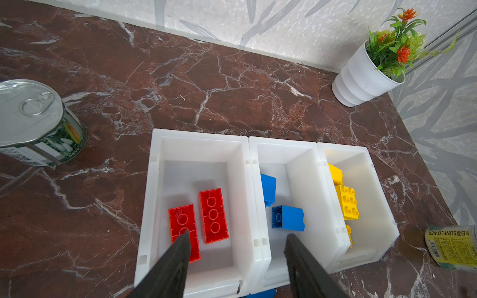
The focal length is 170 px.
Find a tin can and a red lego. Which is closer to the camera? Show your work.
Tin can: at (43, 134), depth ~ 17.2 cm
Red lego: at (211, 201), depth ~ 24.1 cm
Depths: 17.2 < 24.1
Closer to the camera: tin can
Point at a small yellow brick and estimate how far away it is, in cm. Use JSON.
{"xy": [345, 193], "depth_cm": 28.9}
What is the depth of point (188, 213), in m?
0.22
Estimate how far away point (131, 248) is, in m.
0.21
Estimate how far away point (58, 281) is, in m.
0.18
